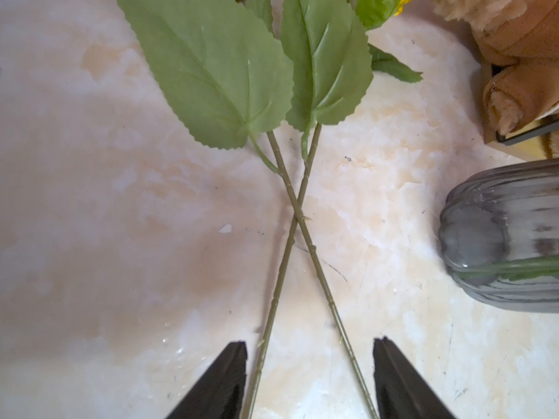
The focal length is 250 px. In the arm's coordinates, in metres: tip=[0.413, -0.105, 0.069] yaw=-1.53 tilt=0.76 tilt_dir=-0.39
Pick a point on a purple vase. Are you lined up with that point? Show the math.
Purple vase: at (545, 233)
Where the gripper would land if it went straight down: (274, 324)
Gap right in the image ≈ 0.138 m
Gap up in the image ≈ 0.048 m
Image right, in the arm's axes = (cos(yaw), sin(yaw)) = (cos(-1.53), sin(-1.53)) = (0.041, -0.999)
Image up, in the arm's axes = (-sin(yaw), cos(yaw)) = (0.999, 0.041)
Move = gap right × image right + gap up × image up = 0.138 × (0.041, -0.999) + 0.048 × (0.999, 0.041) = (0.054, -0.136) m
Target = tip + move = (0.413, -0.105) + (0.054, -0.136) = (0.467, -0.241) m
Distance to move = √(0.054² + (-0.136)²) = 0.146 m
Lined up (within 0.02 m)? 0.146 ≥ 0.02, so no
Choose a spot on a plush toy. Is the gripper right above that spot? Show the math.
Plush toy: at (545, 56)
Where the gripper would land if it went straight down: (274, 324)
Gap right in the image ≈ 0.206 m
Gap up in the image ≈ 0.190 m
Image right, in the arm's axes = (cos(yaw), sin(yaw)) = (cos(-1.53), sin(-1.53)) = (0.041, -0.999)
Image up, in the arm's axes = (-sin(yaw), cos(yaw)) = (0.999, 0.041)
Move = gap right × image right + gap up × image up = 0.206 × (0.041, -0.999) + 0.190 × (0.999, 0.041) = (0.198, -0.198) m
Target = tip + move = (0.413, -0.105) + (0.198, -0.198) = (0.611, -0.303) m
Distance to move = √(0.198² + (-0.198)²) = 0.280 m
Lined up (within 0.02 m)? 0.280 ≥ 0.02, so no
